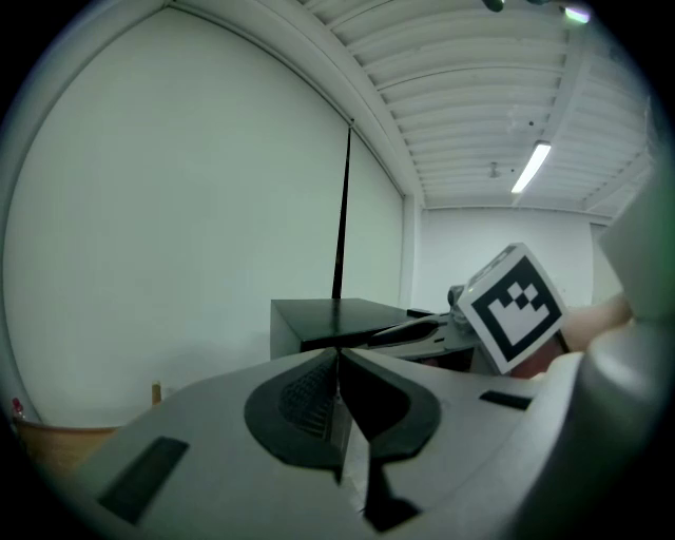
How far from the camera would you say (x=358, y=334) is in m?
0.28

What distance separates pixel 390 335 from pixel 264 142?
0.98 meters

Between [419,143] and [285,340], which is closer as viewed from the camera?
[285,340]

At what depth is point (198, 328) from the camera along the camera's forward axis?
1.612 ft

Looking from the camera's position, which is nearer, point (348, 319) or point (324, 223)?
point (348, 319)

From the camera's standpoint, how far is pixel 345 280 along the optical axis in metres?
1.27

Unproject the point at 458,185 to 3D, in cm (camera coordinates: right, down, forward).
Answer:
(234.3, -162.6, 240.8)

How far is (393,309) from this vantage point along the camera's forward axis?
0.49 m

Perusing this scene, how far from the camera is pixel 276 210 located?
2.516 ft

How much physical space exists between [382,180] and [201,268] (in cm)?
209.5

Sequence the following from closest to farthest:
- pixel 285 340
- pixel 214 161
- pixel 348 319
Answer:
pixel 285 340 < pixel 348 319 < pixel 214 161

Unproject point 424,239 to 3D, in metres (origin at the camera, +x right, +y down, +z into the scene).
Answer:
(2.029, -0.681, 3.363)

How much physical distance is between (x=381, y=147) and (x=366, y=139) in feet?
0.76

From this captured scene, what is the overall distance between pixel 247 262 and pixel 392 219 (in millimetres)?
2114

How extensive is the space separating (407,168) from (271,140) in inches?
84.24

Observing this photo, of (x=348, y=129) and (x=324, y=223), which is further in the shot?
(x=348, y=129)

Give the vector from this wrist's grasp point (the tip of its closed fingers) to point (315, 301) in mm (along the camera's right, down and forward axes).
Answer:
(-83, 63, 461)

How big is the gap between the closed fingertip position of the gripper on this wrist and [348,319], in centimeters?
26.1

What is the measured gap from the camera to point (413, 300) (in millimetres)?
2726

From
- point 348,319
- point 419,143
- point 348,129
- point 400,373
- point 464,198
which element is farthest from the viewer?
point 464,198

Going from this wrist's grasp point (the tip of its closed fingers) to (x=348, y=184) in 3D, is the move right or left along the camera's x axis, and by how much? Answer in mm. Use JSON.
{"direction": "right", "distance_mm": 95}

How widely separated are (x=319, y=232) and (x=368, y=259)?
0.73m

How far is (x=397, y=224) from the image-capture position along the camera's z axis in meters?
2.39

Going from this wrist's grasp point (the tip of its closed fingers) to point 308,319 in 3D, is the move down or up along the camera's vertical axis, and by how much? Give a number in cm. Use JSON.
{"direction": "down", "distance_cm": 5.6}

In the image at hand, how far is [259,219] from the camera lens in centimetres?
69.8

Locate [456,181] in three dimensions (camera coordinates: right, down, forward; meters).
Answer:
(2.231, -1.635, 2.332)

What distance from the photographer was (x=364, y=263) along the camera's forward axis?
4.983ft
